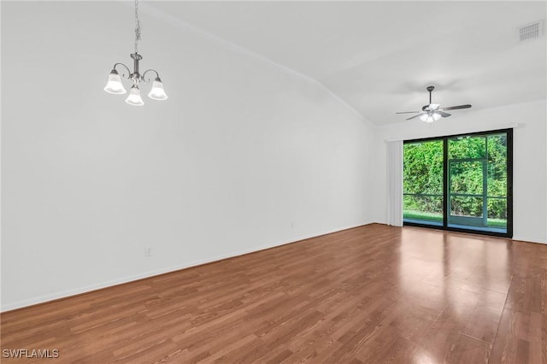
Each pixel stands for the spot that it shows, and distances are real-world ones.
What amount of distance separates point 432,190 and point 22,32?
8211 mm

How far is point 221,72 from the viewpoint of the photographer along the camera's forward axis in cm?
397

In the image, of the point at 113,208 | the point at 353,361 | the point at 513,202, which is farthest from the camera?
the point at 513,202

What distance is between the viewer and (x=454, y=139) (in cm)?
632

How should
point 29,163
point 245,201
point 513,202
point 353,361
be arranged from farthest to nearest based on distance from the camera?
point 513,202
point 245,201
point 29,163
point 353,361

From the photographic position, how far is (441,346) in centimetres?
188

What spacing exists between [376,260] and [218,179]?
2826 millimetres

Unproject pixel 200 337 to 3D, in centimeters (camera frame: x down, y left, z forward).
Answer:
(124, 58, 198)

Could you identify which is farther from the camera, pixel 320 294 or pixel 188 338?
pixel 320 294

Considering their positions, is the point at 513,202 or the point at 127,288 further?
the point at 513,202

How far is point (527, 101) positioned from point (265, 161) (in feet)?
18.5

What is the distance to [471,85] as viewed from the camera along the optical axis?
4902 millimetres

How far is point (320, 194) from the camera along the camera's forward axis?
5.75 metres

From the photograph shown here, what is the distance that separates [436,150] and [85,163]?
7.54 meters

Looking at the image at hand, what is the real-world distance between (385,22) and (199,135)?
307cm

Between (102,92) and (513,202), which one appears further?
(513,202)

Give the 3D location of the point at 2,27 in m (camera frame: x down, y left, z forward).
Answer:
(-1.47, 2.59, 2.37)

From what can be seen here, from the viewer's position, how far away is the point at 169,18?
11.1 feet

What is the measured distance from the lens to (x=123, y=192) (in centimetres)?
306

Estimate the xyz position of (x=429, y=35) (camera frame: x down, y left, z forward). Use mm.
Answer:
(-2152, -2290, 3648)

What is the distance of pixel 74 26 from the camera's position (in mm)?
2719

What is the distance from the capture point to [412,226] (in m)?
6.98

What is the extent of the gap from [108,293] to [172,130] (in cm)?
212
